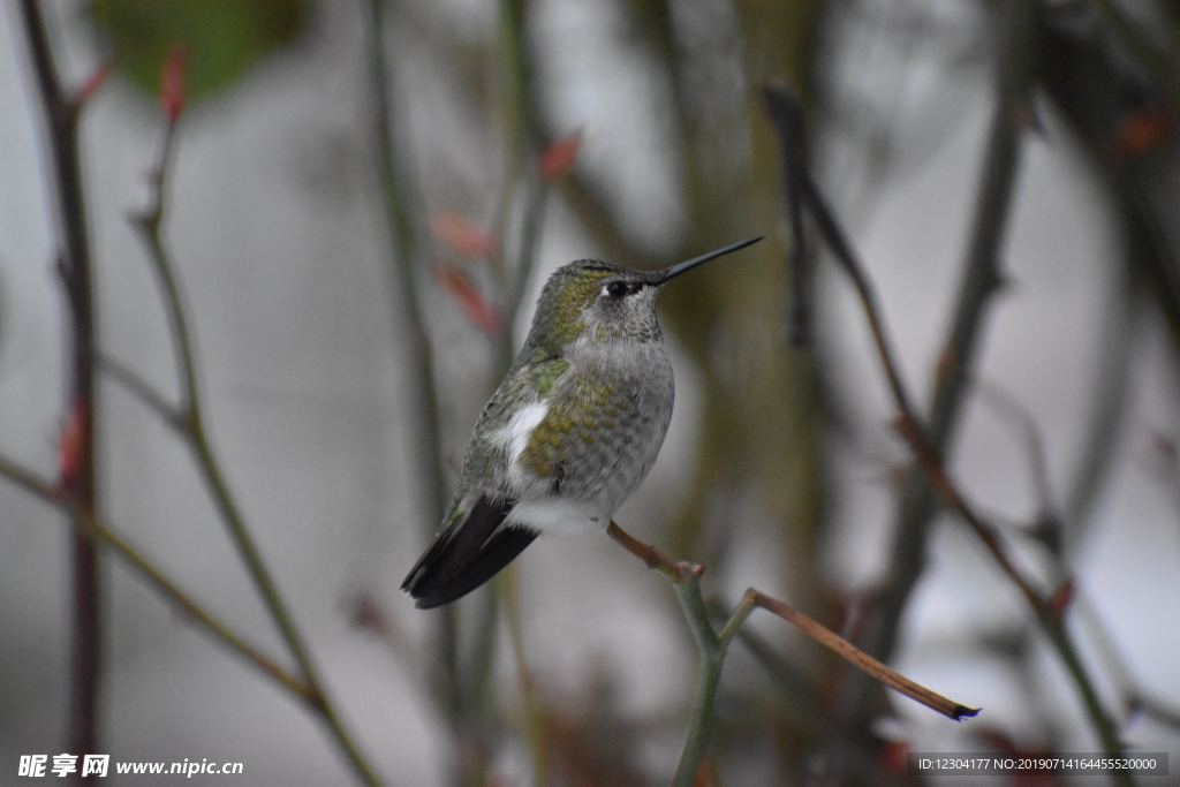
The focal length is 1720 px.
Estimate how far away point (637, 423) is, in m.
0.293
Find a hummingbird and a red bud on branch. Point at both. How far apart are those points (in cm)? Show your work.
Hummingbird: at (560, 425), depth ≈ 29.4 cm
Red bud on branch: at (174, 83), depth ≈ 32.7 cm
Offset in the image plane ≈ 9.8 cm
Depth offset = 32.7 - 29.4 = 3.3 cm
Distance = sqrt(offset in the image plane^2 + depth offset^2) = sqrt(9.8^2 + 3.3^2) = 10.3 cm
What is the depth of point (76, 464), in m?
0.335
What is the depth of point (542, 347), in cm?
30.9
